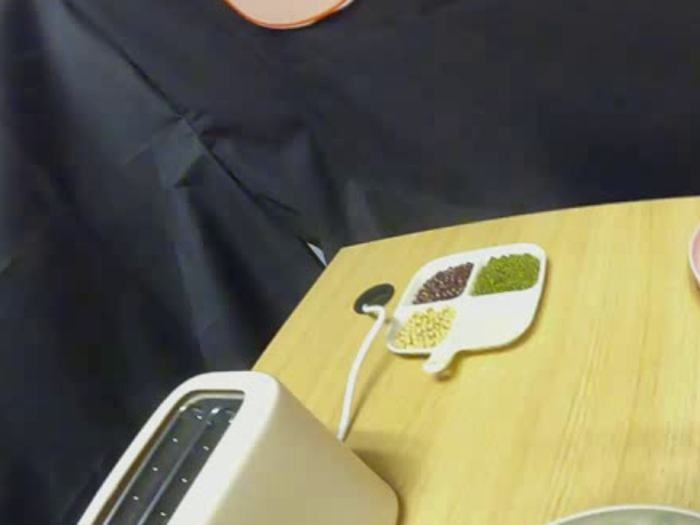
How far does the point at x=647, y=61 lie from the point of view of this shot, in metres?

0.510m

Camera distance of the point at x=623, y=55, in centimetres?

52.3cm

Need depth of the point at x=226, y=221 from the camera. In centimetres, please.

106.0cm

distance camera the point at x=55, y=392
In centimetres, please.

78.6cm

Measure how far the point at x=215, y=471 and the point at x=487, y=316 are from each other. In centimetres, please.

31.0cm

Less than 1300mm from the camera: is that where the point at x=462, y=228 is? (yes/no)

Yes

